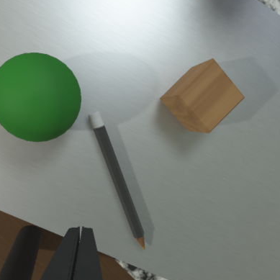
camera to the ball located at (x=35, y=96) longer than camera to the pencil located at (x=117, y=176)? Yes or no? no
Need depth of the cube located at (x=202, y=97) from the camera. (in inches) 8.8 inches.
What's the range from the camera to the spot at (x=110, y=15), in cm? Close to 24.2 centimetres.
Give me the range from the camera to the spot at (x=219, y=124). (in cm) The spot at (x=219, y=124) sits about 27.7 centimetres away.
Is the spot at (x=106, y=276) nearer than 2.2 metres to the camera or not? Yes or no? yes
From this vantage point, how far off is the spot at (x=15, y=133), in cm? Roughly 18.4 centimetres.
